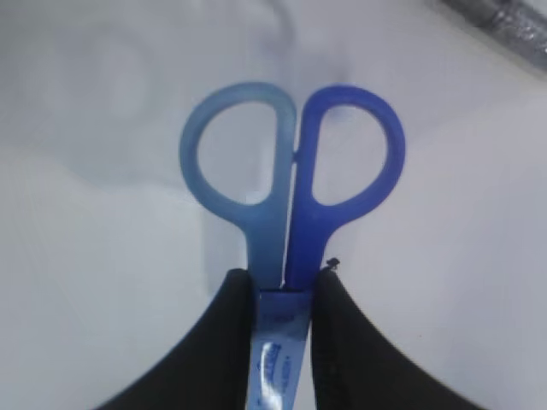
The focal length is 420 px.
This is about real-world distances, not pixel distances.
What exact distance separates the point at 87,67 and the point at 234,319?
110mm

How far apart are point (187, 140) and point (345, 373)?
0.366 feet

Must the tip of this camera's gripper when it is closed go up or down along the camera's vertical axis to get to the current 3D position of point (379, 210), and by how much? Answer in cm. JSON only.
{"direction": "up", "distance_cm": 2.3}

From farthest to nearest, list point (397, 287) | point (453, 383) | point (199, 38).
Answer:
point (453, 383) → point (397, 287) → point (199, 38)

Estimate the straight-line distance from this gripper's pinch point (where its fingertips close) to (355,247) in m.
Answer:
0.075

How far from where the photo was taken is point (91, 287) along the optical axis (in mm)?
185

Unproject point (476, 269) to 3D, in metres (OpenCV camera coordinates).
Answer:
(0.094, 0.036, 0.196)

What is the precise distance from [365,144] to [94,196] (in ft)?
0.363

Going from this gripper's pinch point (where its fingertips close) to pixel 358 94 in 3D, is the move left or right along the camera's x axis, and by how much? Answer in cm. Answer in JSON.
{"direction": "right", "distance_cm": 3.0}

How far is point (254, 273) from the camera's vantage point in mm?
111

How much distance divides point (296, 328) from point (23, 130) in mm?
123

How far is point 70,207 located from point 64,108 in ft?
0.133

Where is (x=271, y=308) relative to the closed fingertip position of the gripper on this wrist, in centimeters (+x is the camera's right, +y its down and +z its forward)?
(-0.3, -0.1, -1.0)

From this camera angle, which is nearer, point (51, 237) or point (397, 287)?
point (51, 237)

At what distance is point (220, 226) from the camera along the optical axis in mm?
178

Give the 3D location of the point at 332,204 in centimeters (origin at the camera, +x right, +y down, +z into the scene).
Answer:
(2.4, 0.6, 17.7)

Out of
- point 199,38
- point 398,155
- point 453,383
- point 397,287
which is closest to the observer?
point 199,38

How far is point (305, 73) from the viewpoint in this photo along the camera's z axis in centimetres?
15.7

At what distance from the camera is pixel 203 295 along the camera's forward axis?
19.1 centimetres

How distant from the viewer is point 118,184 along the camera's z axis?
0.168 metres

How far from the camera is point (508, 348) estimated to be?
216 mm

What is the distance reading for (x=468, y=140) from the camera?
0.563 ft

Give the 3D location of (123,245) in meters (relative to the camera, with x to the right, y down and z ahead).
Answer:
(-0.064, 0.023, 0.178)

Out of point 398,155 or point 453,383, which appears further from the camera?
point 453,383

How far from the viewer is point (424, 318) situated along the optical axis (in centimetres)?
20.4

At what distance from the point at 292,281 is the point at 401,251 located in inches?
3.68

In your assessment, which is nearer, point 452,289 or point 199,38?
point 199,38
